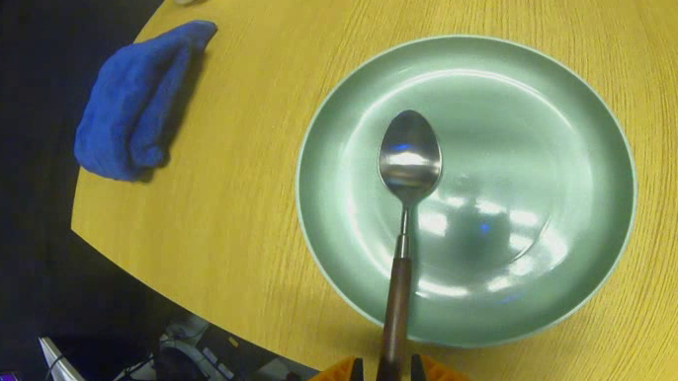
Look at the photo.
larger camera distance the plate at pixel 541,162 or the blue cloth at pixel 135,108 = blue cloth
more distant of the spot at 611,121 / the spot at 534,135 = spot at 534,135
depth of the spoon at pixel 407,172 (millimetres) = 193
